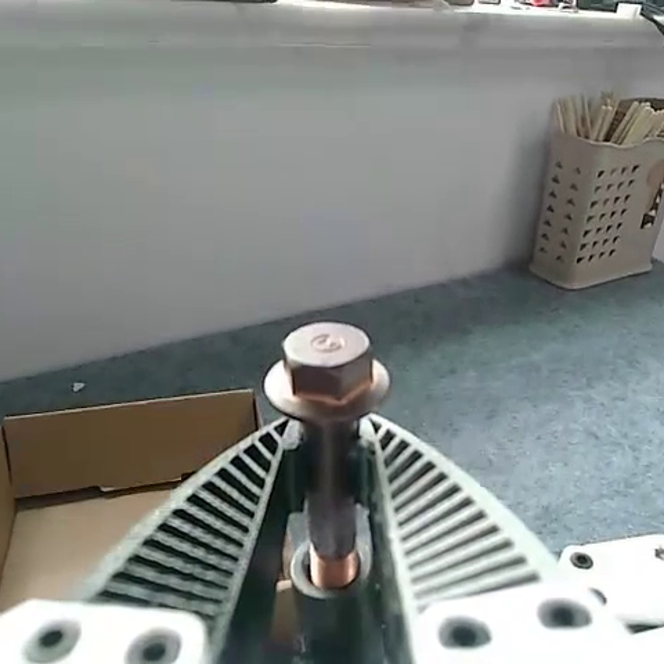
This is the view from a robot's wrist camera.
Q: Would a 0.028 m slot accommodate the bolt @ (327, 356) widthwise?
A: yes
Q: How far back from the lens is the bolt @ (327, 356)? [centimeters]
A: 11.0 cm
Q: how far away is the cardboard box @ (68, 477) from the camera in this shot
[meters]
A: 0.377 m
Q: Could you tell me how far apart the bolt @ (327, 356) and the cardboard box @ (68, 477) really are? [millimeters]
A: 324 mm
